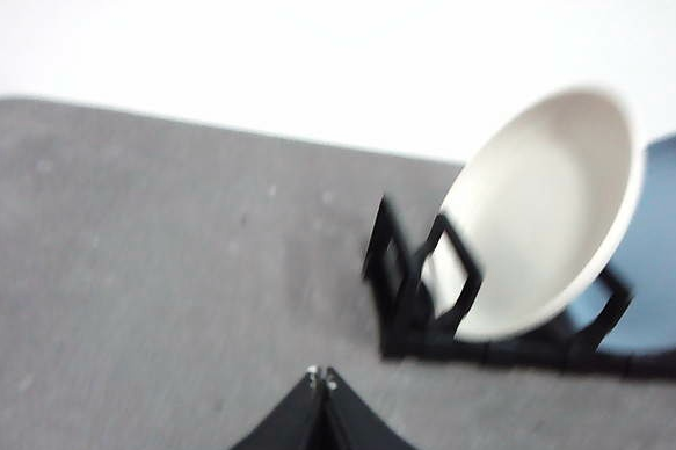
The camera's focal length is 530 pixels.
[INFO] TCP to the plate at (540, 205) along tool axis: 0.30 meters
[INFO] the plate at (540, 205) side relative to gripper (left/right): right
